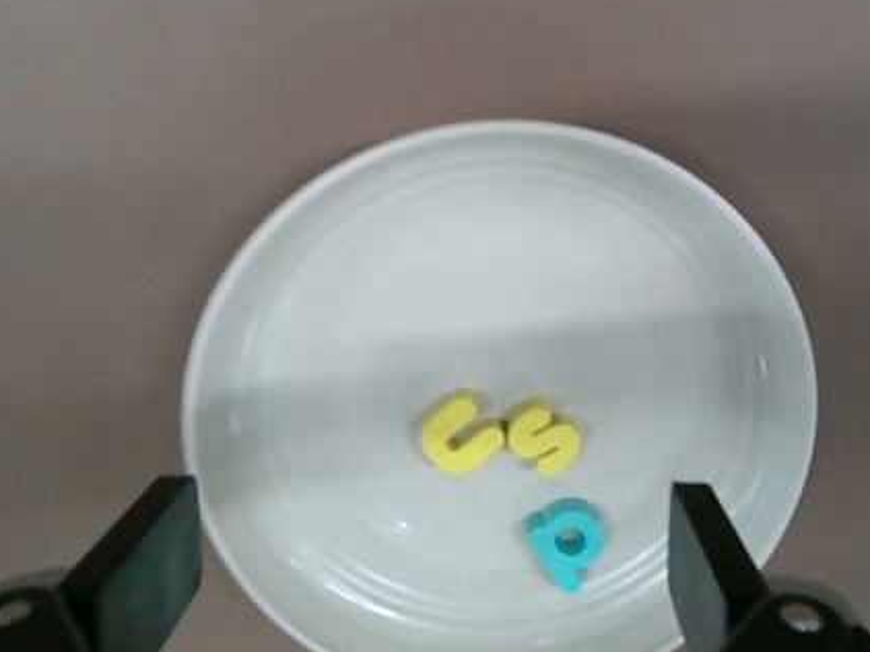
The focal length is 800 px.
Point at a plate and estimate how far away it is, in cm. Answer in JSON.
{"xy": [514, 263], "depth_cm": 25.8}
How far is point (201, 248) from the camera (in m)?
0.256
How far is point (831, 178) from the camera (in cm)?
26.3
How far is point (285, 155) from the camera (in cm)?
25.2
